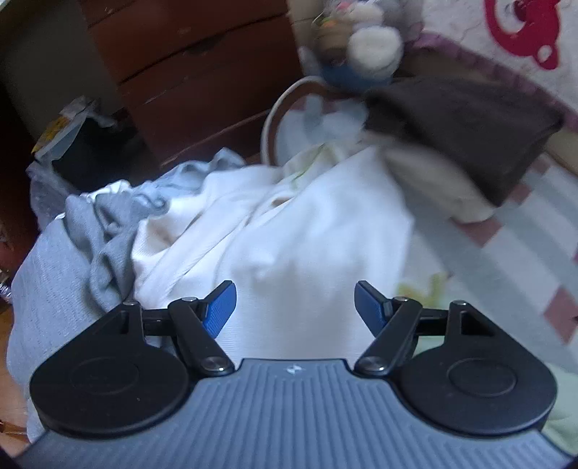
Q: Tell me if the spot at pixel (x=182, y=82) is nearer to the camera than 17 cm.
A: Nope
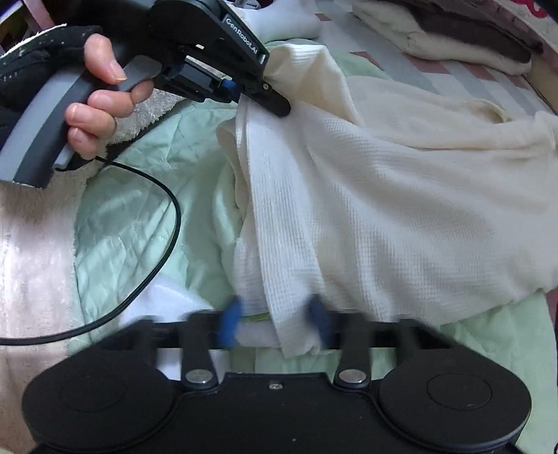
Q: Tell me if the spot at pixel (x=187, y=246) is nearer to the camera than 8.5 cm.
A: Nope
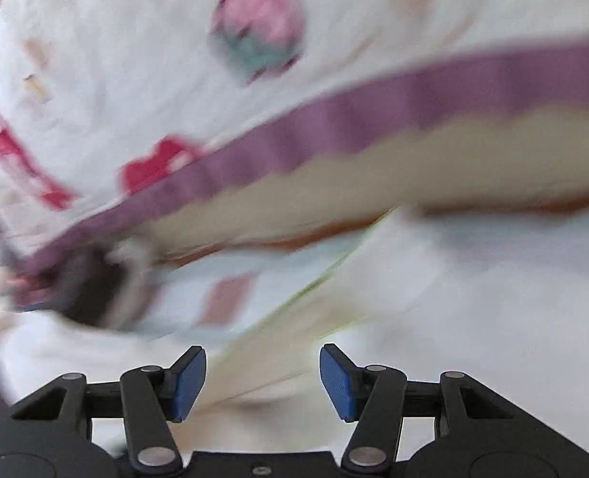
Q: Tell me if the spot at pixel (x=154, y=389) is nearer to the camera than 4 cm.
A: Nope
